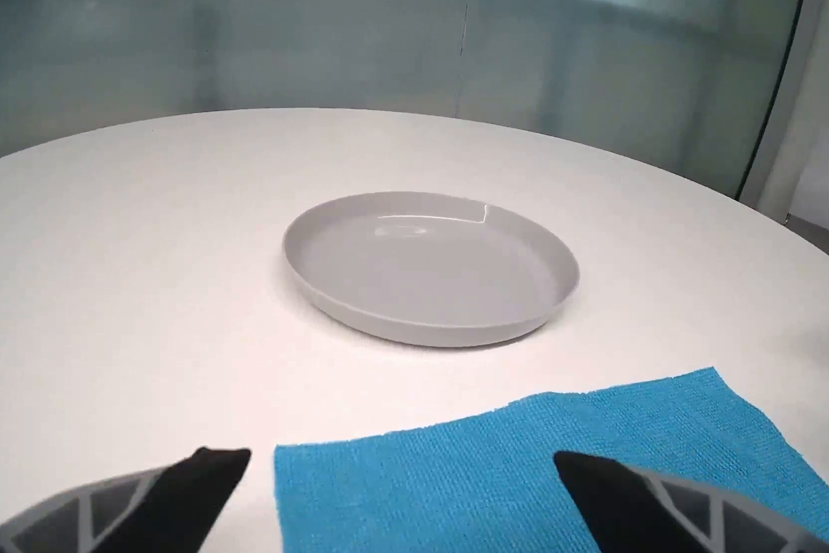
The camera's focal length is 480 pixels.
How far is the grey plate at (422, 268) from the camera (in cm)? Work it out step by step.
True size ≈ 17.8 cm
Opposite edges: (283, 243), (569, 294)
Size in pixels = sqrt((569 - 283)^2 + (294 - 243)^2) = 291 px
Depth = focal length * true size / size in pixels = 480 * 17.8 / 291 = 29.4 cm
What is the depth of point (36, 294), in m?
0.258
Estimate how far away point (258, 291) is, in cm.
28.1
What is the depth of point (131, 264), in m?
0.293
